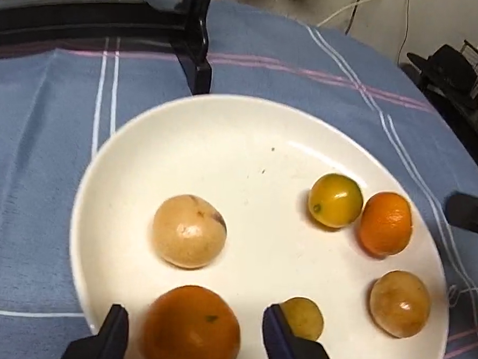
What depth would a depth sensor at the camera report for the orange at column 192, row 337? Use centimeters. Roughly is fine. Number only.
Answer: 13
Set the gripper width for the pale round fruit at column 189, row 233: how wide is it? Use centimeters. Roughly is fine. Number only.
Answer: 4
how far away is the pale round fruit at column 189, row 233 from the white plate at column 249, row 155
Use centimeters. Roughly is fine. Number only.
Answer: 11
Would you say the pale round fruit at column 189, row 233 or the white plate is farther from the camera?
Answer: white plate
